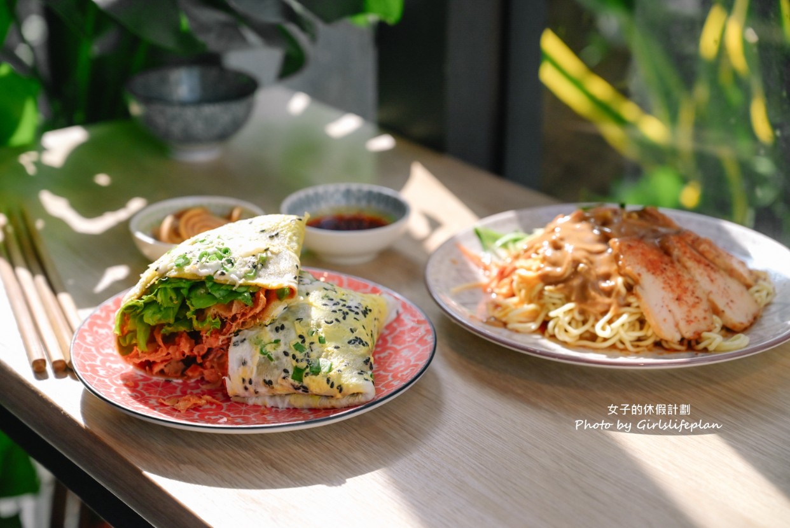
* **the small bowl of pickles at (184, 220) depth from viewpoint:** 83.6 cm
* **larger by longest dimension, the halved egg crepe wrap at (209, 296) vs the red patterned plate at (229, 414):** the red patterned plate
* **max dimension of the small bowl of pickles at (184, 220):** 8.6 cm
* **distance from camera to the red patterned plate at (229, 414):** 67.1 cm
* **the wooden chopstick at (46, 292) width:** 0.8 cm
